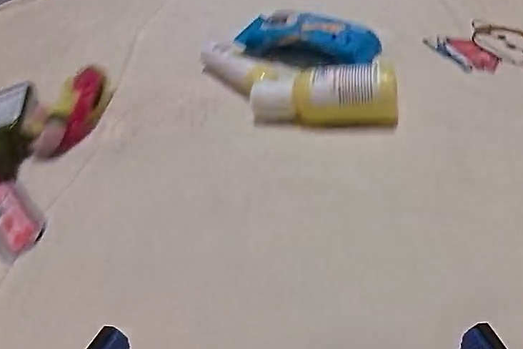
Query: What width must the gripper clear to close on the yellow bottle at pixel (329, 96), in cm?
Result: Best guess: 3.2 centimetres.
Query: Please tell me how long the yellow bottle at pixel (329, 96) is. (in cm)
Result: Roughly 8.1 centimetres.
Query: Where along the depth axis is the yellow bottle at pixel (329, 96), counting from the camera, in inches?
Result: About 9.0 inches.
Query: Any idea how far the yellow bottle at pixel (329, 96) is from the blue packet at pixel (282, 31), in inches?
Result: Roughly 3.5 inches.
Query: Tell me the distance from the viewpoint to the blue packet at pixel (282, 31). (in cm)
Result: Roughly 28.6 centimetres.
